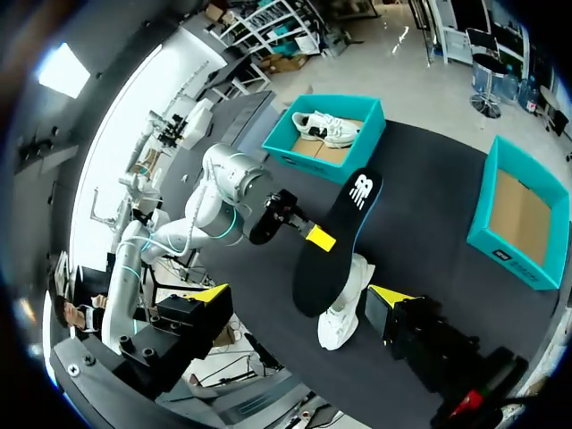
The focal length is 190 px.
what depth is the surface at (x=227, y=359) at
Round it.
The camera sees the surface at (x=227, y=359) at a depth of 1.53 meters.
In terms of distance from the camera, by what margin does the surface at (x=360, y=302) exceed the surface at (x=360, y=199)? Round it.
Behind the surface at (x=360, y=199), at a greater camera distance, sits the surface at (x=360, y=302), by 0.21 meters.
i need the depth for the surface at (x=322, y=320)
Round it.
The surface at (x=322, y=320) is at a depth of 0.48 meters.
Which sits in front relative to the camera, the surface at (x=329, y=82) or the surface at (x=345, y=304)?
Checking the surface at (x=329, y=82) against the surface at (x=345, y=304), the one with less depth is the surface at (x=345, y=304).
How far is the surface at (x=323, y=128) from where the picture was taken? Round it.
The distance between the lens and the surface at (x=323, y=128) is 0.64 meters.
